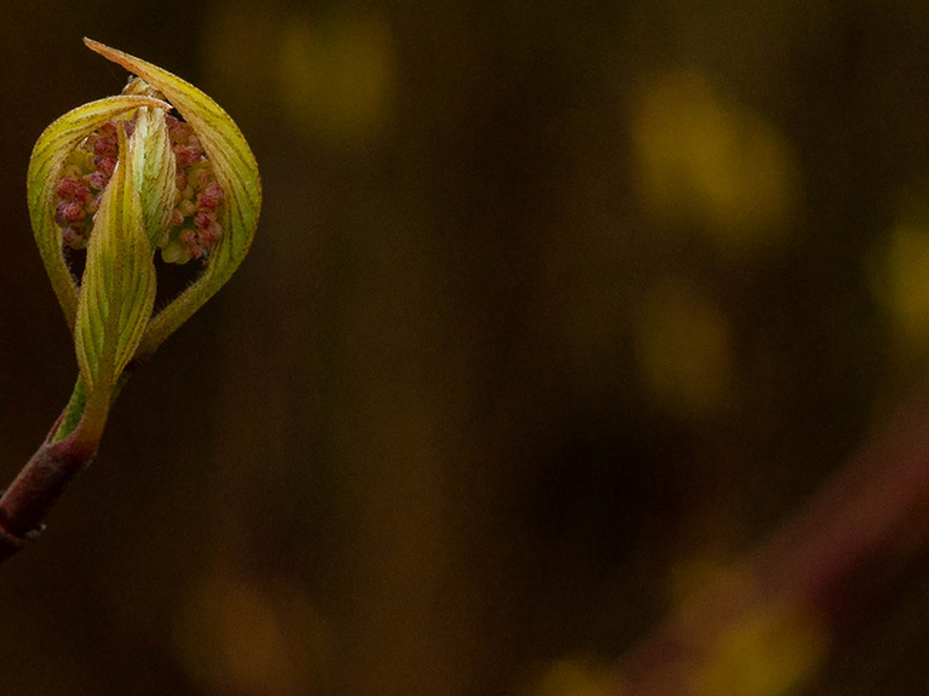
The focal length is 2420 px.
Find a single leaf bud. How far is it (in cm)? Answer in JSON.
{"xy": [140, 216], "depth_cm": 18.6}
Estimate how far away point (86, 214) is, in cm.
19.3
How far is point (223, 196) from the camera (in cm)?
19.2
